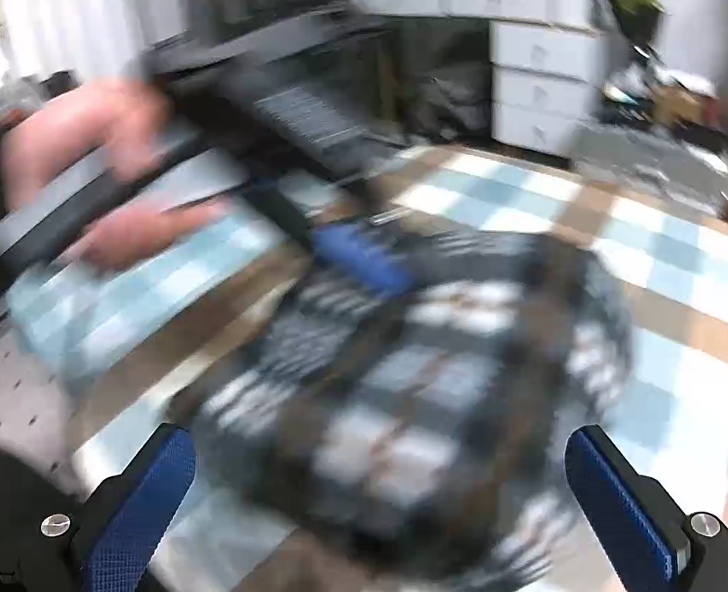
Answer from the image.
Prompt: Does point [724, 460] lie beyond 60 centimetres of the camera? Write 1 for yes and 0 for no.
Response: 0

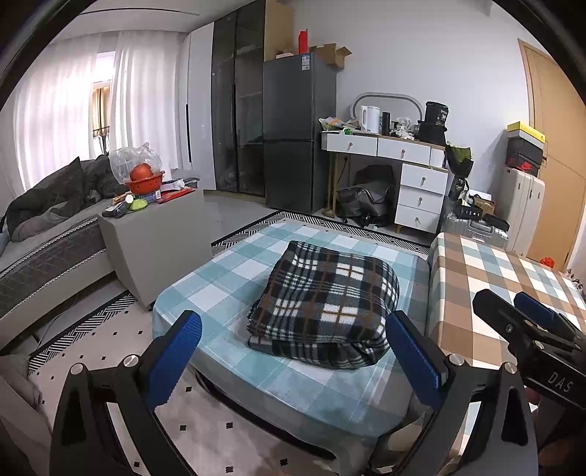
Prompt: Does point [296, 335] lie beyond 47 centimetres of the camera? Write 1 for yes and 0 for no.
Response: 0

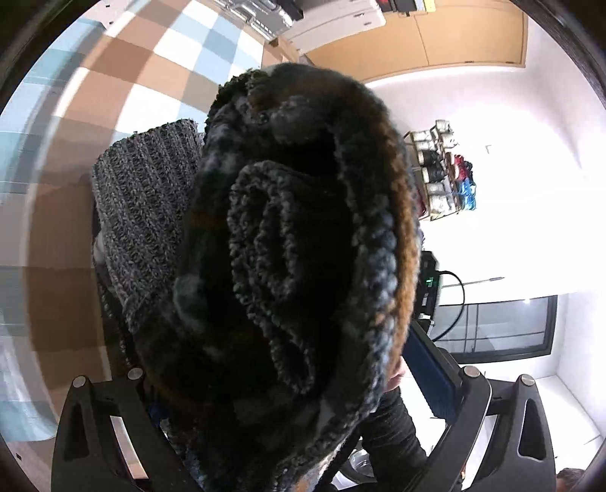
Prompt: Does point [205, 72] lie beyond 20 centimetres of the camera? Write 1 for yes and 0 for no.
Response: 1

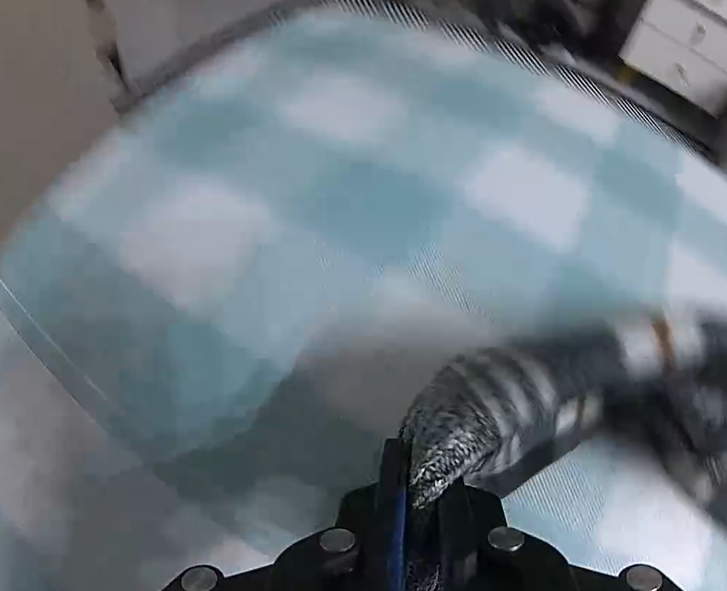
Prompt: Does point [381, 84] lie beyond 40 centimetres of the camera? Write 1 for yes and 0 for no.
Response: 0

